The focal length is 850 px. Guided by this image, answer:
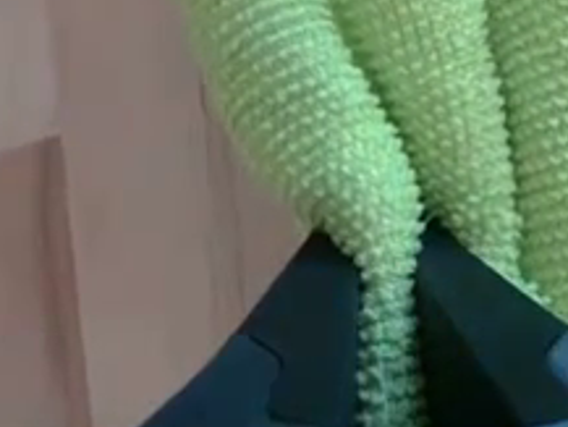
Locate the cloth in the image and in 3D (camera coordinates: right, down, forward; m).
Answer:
[386, 226], at (0.012, 0.001, 0.096)

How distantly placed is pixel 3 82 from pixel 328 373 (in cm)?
10.6

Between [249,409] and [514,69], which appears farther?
[514,69]

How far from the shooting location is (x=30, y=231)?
0.500ft

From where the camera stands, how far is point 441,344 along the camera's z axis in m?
0.080

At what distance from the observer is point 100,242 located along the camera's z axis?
0.464 ft

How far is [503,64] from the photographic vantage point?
98mm

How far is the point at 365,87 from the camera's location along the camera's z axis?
3.94 inches

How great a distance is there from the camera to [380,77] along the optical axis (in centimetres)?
10.0

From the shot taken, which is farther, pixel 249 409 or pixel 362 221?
pixel 362 221

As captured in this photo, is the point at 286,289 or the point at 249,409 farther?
the point at 286,289

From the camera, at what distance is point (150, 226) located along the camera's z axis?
133mm

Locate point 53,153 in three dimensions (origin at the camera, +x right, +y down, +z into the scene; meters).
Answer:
(-0.039, -0.011, 0.146)

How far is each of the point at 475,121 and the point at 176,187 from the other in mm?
50

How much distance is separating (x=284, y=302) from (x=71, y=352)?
0.078 m

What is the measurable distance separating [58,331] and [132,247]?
0.084 feet

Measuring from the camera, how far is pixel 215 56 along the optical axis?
10.3 centimetres

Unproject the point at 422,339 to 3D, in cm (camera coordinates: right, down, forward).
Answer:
(1.4, 1.2, 8.7)
